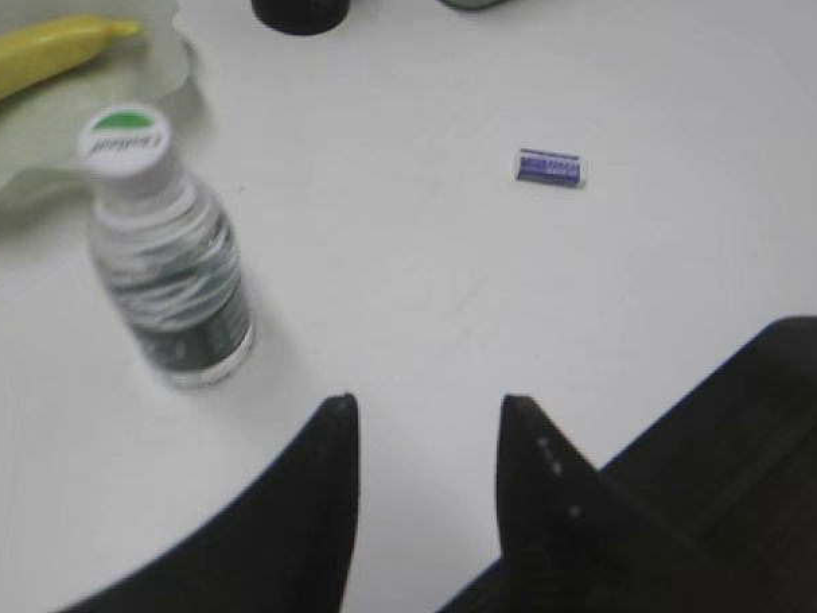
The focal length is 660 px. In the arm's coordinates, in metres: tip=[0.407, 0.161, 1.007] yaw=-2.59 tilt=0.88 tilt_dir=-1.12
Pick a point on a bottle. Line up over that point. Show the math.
Bottle: at (163, 243)
Where the gripper would land: (362, 561)
Gap right in the picture ≈ -0.085 m
Gap up in the picture ≈ 0.096 m
Picture right, in the arm's axes = (cos(yaw), sin(yaw)) = (cos(-2.59), sin(-2.59)) = (-0.852, -0.524)
Picture up, in the arm's axes = (-sin(yaw), cos(yaw)) = (0.524, -0.852)
Move = gap right × picture right + gap up × picture up = -0.085 × (-0.852, -0.524) + 0.096 × (0.524, -0.852) = (0.123, -0.037) m
Goal = tip + move = (0.407, 0.161) + (0.123, -0.037) = (0.530, 0.124) m
Length of the move = √(0.123² + (-0.037)²) = 0.128 m
Lined up before moving (within 0.02 m)? 0.128 ≥ 0.02, so no
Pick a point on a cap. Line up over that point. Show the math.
Cap: at (127, 155)
Where the gripper would land: (362, 561)
Gap right in the picture ≈ -0.094 m
Gap up in the picture ≈ 0.113 m
Picture right, in the arm's axes = (cos(yaw), sin(yaw)) = (cos(-2.59), sin(-2.59)) = (-0.852, -0.524)
Picture up, in the arm's axes = (-sin(yaw), cos(yaw)) = (0.524, -0.852)
Move = gap right × picture right + gap up × picture up = -0.094 × (-0.852, -0.524) + 0.113 × (0.524, -0.852) = (0.139, -0.047) m
Goal = tip + move = (0.407, 0.161) + (0.139, -0.047) = (0.546, 0.114) m
Length of the move = √(0.139² + (-0.047)²) = 0.147 m
Lined up before moving (within 0.02 m)? 0.147 ≥ 0.02, so no
